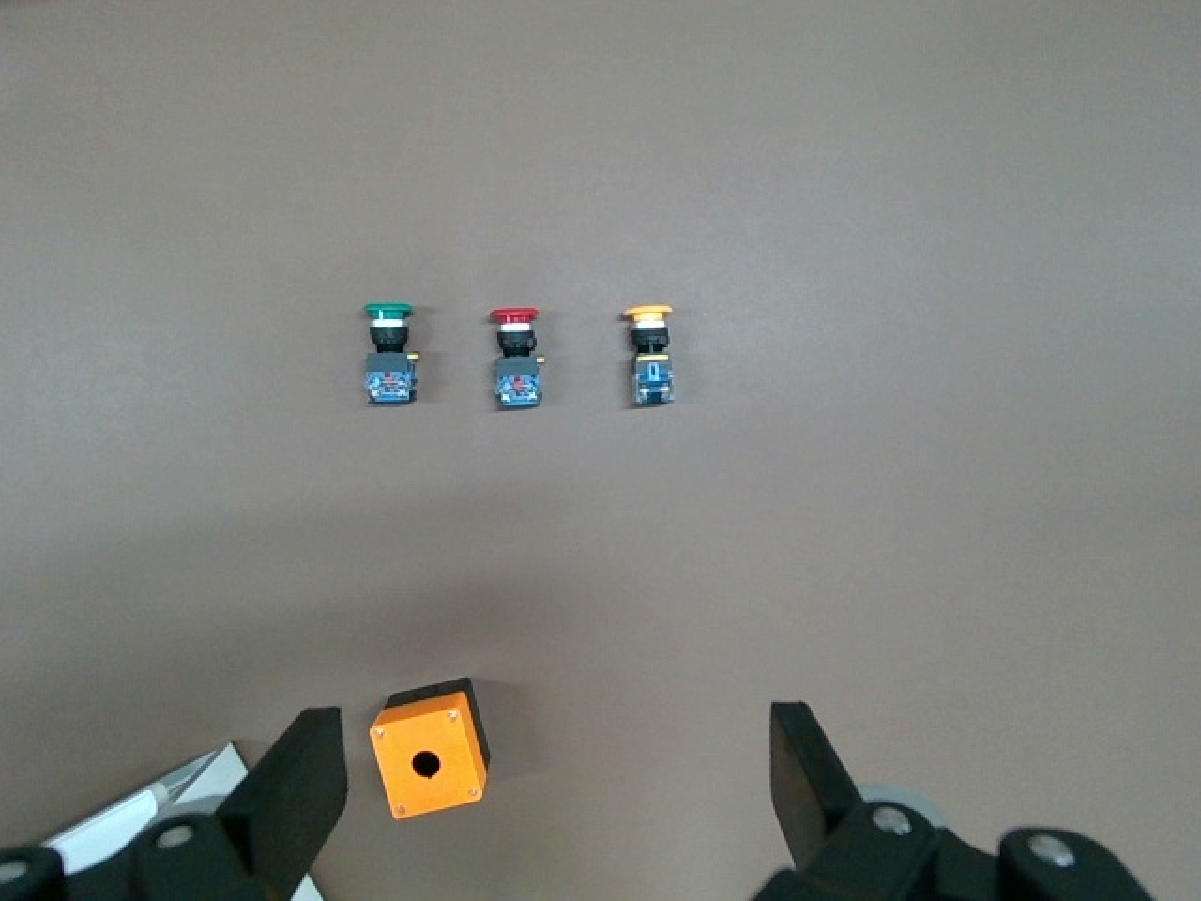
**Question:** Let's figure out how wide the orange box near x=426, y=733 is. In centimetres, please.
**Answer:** about 8.2 cm

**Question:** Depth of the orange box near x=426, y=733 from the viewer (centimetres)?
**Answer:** about 56.6 cm

